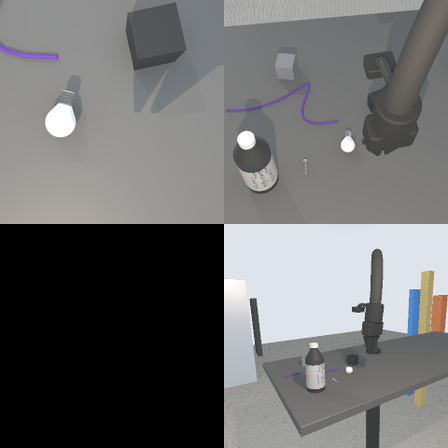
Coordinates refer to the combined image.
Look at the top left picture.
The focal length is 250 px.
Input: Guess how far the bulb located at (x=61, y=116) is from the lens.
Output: Around 236mm.
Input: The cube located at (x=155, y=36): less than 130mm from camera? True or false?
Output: False
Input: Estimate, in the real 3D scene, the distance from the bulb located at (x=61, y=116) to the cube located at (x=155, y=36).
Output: approx 113mm
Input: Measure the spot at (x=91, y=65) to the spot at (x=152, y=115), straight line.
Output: Roughly 84mm.
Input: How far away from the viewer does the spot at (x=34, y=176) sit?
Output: Depth: 262mm.
